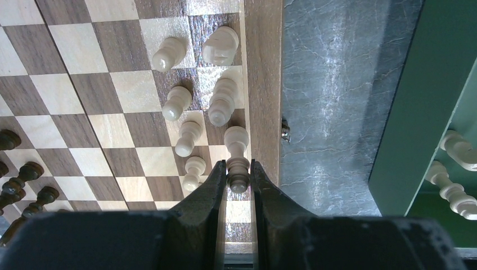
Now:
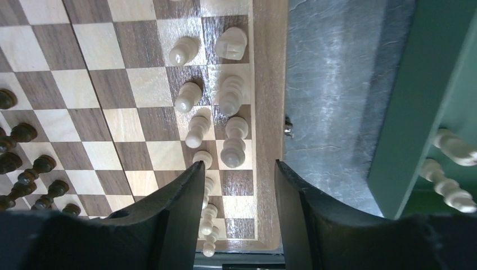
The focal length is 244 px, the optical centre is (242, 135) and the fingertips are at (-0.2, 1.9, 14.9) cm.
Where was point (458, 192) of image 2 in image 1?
[464, 198]
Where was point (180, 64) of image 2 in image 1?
[166, 69]
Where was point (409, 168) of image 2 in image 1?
[412, 170]
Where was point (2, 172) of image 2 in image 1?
out of view
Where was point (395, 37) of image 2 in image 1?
[401, 34]
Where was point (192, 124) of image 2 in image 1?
[183, 130]
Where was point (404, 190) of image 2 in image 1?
[407, 193]
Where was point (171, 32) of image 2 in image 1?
[156, 32]
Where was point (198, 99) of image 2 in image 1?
[188, 104]
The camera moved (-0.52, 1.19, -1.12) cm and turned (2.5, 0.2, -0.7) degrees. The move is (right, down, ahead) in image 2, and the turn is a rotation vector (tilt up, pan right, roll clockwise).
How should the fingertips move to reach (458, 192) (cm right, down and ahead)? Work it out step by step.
In image 1: (464, 198)
Lens distortion: small
Corrected for the turn = (464, 198) rotated by (-2.5, -0.2, 0.7) degrees = (464, 212)
Parallax in y = 212 - 192 = 20 px
Pixels from centre = 212 - 135 = 77 px
Depth = (focal length × move down - pixels from centre × move ahead) / parallax = (244 × 1.19 - 77 × (-1.12)) / 20 = (290.36 - (-86.24)) / 20 = 376.6 / 20 = 18.8 cm
Right of the camera ≈ 16.9 cm
Down from the camera ≈ 4.4 cm
Offset = (right, down, depth) - fingertips = (16.9, 4.4, 18.8) - (-0.2, 1.9, 14.9) = (17.1, 2.5, 3.9) cm
Would the fingertips close on that exact spot? no
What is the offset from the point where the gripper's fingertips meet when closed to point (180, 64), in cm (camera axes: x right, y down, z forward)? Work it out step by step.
In image 1: (166, 69)
Lens distortion: small
Corrected for the turn = (166, 69) rotated by (-2.5, -0.2, 0.7) degrees = (167, 79)
Parallax in y = 79 - 64 = 15 px
Pixels from centre = 79 - 135 = -56 px
Depth = (focal length × move down - pixels from centre × move ahead) / parallax = (244 × 1.19 - (-56) × (-1.12)) / 15 = (290.36 - 62.72) / 15 = 227.64 / 15 = 15.2 cm
Right of the camera = (x - centre x) × depth / focal length = (180 - 242) × 15.2 / 244 = -3.9 cm
Down from the camera = (y - centre y) × depth / focal length = (64 - 135) × 15.2 / 244 = -4.4 cm
Offset = (right, down, depth) - fingertips = (-3.9, -4.4, 15.2) - (-0.2, 1.9, 14.9) = (-3.7, -6.3, 0.3) cm
Would the fingertips close on that exact spot? no
